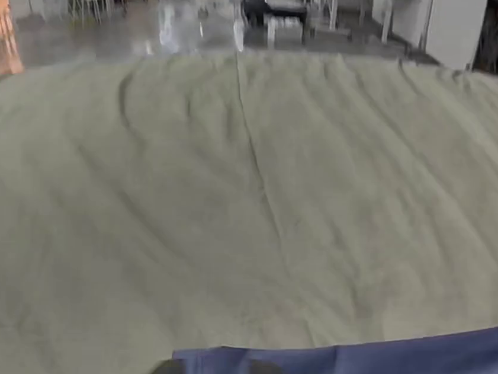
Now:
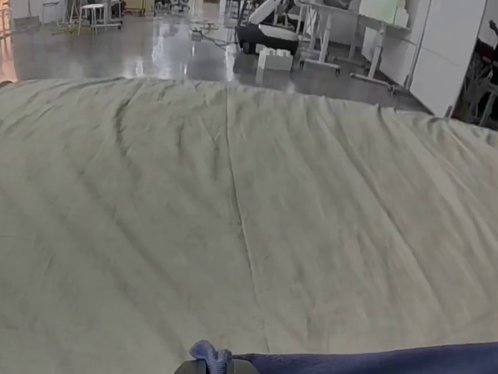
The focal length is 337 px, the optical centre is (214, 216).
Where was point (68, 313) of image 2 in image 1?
[66, 304]
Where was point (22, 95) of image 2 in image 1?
[22, 84]
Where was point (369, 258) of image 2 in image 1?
[414, 215]
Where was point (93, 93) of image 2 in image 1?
[95, 72]
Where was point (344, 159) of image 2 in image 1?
[371, 113]
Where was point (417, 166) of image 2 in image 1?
[449, 118]
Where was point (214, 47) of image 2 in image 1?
[222, 24]
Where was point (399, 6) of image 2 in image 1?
out of view
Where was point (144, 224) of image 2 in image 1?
[152, 196]
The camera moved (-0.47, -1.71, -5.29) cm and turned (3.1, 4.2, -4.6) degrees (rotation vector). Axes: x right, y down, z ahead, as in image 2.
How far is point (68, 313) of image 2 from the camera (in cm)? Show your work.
In image 1: (66, 304)
Lens distortion: too large to triangulate
Depth: about 27.4 cm
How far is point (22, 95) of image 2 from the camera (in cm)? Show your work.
In image 1: (22, 84)
Lens distortion: too large to triangulate
Depth: about 72.1 cm
